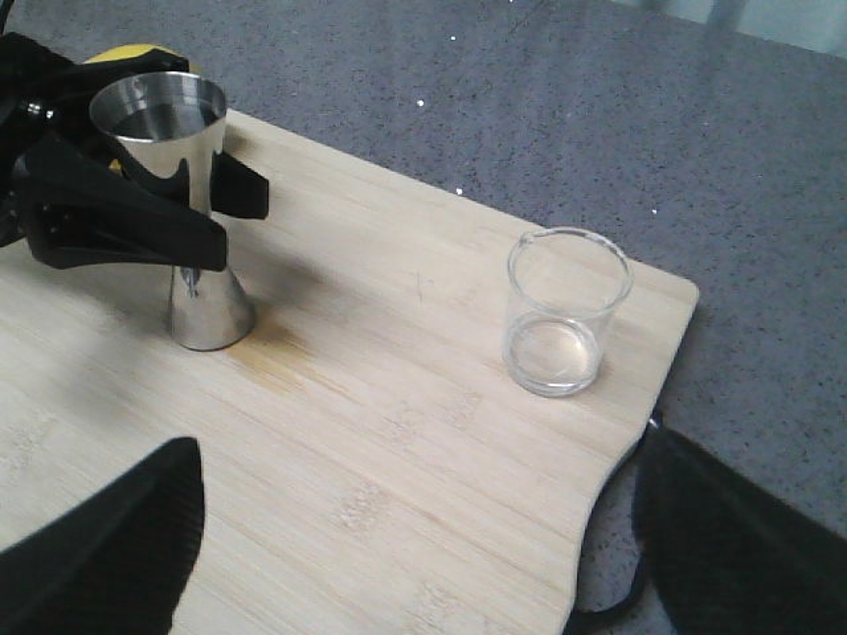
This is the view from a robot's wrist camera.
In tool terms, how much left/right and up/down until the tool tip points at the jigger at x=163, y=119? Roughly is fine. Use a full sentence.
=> Before approaching the jigger at x=163, y=119, the arm must first move 10 cm left and 5 cm up.
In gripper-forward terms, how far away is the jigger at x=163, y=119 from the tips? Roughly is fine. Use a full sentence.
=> Along the tool axis, the jigger at x=163, y=119 sits beyond the tool tip by 16 cm.
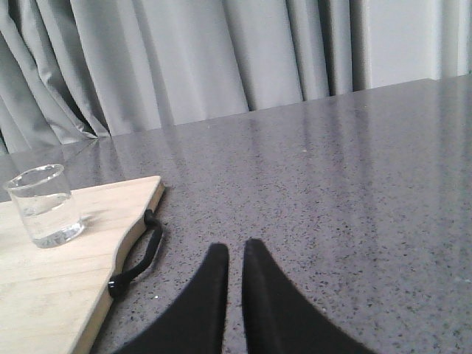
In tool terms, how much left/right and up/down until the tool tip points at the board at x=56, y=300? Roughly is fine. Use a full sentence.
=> Before approaching the board at x=56, y=300, the arm must first move 12 cm left and 10 cm down.
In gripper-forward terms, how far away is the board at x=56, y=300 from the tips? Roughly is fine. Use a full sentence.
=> Along the tool axis, the board at x=56, y=300 sits beyond the tool tip by 10 cm.
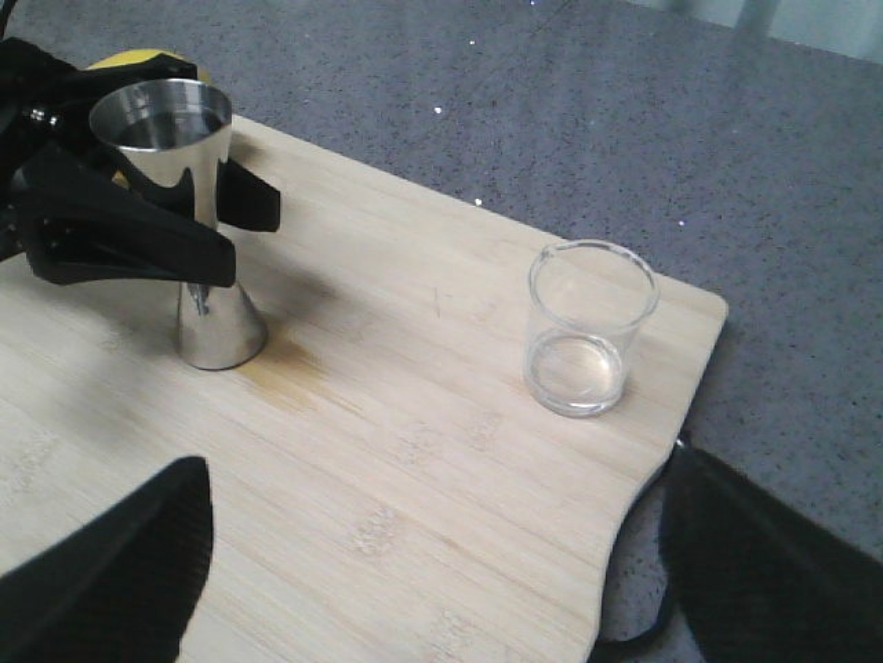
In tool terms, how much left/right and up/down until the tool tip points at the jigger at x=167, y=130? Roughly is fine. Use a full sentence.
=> Before approaching the jigger at x=167, y=130, the arm must first move 10 cm left and 5 cm up.
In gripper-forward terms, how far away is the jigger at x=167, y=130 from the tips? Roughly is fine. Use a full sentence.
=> Along the tool axis, the jigger at x=167, y=130 sits beyond the tool tip by 16 cm.
